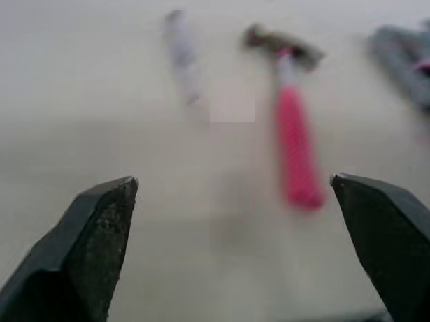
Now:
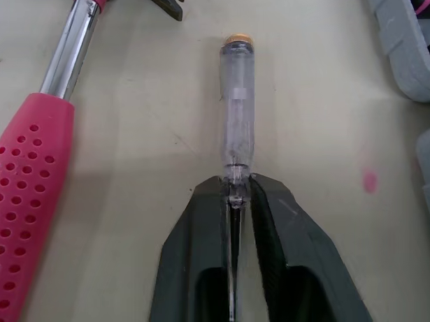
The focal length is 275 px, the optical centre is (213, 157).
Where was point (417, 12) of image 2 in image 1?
[403, 70]
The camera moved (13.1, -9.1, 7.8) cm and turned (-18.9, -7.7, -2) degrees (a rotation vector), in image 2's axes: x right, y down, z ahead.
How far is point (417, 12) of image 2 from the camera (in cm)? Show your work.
Same point in image 1: (403, 70)
Lens distortion: small
With the camera's turn undone = (403, 70) rotated by (18.9, 7.7, 2) degrees = (517, -57)
Disparity in x = 517 − 417 = 100 px
Pixels from centre = 517 − 213 = 304 px
Depth = (focal length × move right − pixels from centre × move ahead) ÷ disparity = (275 × 13.1 − 304 × 7.8) ÷ 100 = (3602.5 − 2371.2) ÷ 100 = 1231.3 ÷ 100 = 12.3 cm
